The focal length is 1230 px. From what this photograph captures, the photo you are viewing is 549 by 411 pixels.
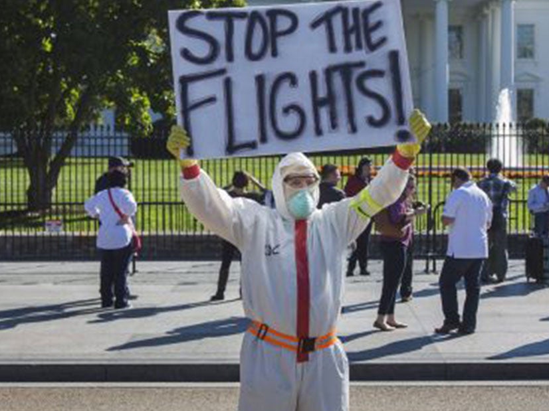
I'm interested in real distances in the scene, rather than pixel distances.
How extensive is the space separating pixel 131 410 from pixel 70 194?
2094cm

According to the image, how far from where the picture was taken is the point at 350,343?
41.2ft

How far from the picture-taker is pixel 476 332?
43.6 ft

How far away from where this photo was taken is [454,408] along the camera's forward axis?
9798 mm

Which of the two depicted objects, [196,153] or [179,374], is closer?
[196,153]

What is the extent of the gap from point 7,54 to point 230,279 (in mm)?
9015

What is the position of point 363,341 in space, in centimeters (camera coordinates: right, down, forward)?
(92, 141, 1272)

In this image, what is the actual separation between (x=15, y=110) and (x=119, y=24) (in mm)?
2811

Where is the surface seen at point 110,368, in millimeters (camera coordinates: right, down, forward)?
(-1500, 1492, 11233)

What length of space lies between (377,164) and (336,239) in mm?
18266

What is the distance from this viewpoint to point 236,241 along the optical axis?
20.1 feet

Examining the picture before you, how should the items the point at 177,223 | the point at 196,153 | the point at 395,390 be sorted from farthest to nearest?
the point at 177,223
the point at 395,390
the point at 196,153

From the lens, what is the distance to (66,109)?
89.0 feet

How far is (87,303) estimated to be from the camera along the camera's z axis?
1575 centimetres

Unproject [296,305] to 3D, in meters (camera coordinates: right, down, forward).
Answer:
(0.10, 0.47, 5.78)

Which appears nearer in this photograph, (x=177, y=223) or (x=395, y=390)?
(x=395, y=390)

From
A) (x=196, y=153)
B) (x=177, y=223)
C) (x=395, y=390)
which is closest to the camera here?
(x=196, y=153)

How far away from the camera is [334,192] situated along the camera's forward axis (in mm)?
15979

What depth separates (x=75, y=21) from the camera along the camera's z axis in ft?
81.2

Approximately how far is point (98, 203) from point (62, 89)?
11.5 m

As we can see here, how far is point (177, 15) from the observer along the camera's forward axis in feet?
21.8

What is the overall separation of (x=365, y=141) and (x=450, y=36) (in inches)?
2722
